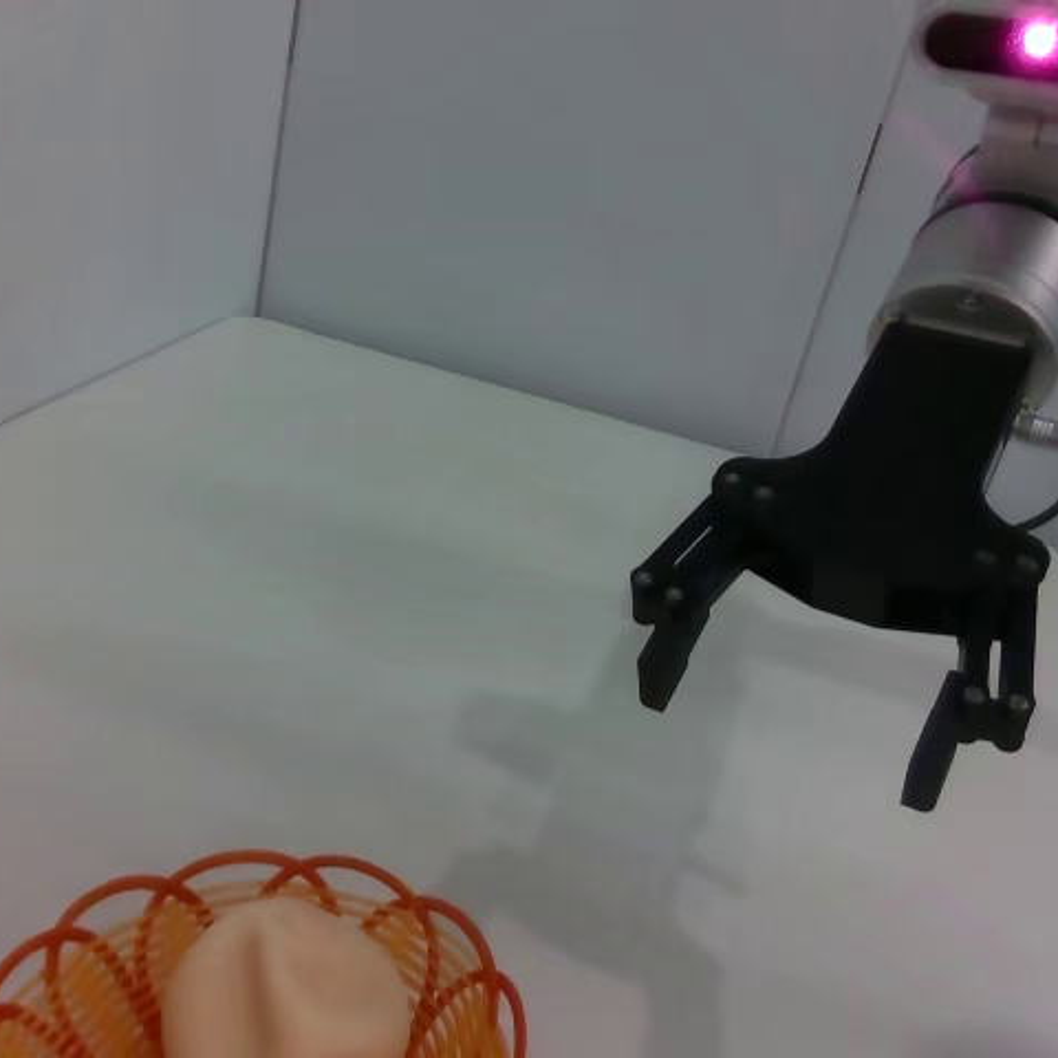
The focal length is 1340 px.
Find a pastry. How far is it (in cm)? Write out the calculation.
Pixel: (283, 992)
Endpoints: (177, 977), (400, 977)
Size in the image = 400 - 177 = 223 px
True size ≈ 5.5 cm
Distance from the camera = focal length × true size / size in the image = 1340 × 5.5 / 223 = 33.0 cm
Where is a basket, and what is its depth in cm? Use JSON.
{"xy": [239, 970], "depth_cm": 32.3}
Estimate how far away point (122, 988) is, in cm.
35.3
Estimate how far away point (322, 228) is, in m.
0.926
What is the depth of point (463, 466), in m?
0.792
